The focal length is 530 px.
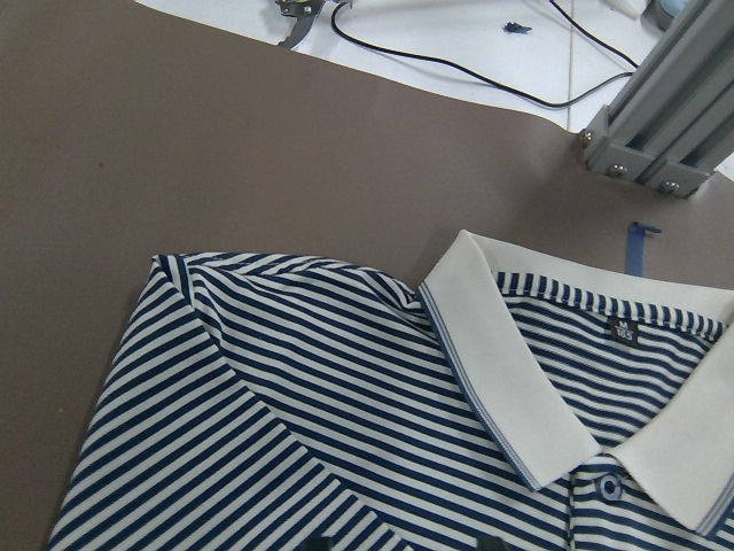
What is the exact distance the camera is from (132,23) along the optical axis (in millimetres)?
309

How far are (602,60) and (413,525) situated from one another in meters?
0.515

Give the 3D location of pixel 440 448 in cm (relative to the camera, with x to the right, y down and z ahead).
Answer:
(3.1, 7.1, 22.4)

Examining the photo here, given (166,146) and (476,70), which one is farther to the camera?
(476,70)

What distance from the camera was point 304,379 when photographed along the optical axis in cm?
22.8

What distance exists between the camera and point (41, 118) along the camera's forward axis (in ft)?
0.878

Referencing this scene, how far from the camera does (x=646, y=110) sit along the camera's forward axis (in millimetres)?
274

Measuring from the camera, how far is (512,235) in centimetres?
28.5

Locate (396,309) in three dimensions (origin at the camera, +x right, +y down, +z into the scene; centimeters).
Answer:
(1.3, 1.4, 24.9)

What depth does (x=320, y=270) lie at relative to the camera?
246 millimetres

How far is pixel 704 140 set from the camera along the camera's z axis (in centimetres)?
27.9

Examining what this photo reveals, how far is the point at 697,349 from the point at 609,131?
0.406 feet

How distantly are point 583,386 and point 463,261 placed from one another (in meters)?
0.082

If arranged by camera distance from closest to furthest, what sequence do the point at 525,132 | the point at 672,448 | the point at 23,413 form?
the point at 23,413, the point at 672,448, the point at 525,132

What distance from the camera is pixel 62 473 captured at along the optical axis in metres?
0.197

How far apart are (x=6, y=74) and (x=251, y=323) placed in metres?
0.192

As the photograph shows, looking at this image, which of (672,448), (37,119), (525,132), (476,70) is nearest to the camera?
(672,448)

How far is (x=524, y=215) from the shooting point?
0.292 meters

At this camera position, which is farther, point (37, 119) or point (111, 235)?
point (37, 119)

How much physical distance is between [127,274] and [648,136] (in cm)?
27.2

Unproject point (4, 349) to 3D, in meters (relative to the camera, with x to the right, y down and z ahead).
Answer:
(-0.146, 0.028, 0.213)

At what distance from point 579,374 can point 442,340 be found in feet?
0.234

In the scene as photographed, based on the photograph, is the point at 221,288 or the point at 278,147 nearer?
the point at 221,288
